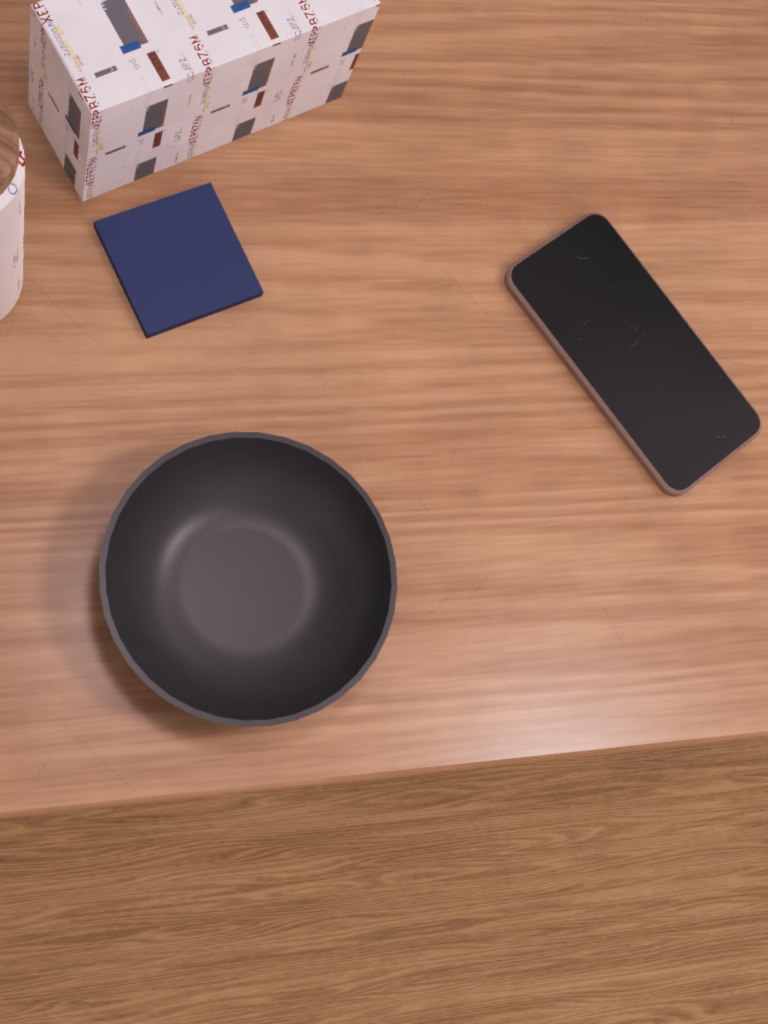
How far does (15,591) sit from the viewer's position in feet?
2.277

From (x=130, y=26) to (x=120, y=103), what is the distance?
4.0 centimetres

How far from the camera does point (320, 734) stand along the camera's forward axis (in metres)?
0.714

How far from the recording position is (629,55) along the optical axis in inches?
33.77

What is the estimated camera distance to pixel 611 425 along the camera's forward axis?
79.3 cm

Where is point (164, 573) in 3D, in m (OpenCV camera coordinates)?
(-0.109, 0.030, 0.710)

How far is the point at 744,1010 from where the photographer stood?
4.635 feet

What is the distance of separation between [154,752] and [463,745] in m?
0.156

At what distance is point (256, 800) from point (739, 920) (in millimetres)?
503

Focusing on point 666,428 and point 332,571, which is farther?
point 666,428

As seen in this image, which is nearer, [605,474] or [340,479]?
[340,479]

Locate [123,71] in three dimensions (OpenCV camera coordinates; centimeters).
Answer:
(-12.2, -20.6, 67.1)

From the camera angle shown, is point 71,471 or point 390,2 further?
point 390,2

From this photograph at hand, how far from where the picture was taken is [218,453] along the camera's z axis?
2.325ft

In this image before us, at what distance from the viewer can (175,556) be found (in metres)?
0.713

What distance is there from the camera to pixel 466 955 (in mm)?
1359

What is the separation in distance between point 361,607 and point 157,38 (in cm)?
29.1

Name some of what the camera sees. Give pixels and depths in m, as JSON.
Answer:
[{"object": "box", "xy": [180, 76], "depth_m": 0.678}, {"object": "tile", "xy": [178, 259], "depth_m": 0.749}]
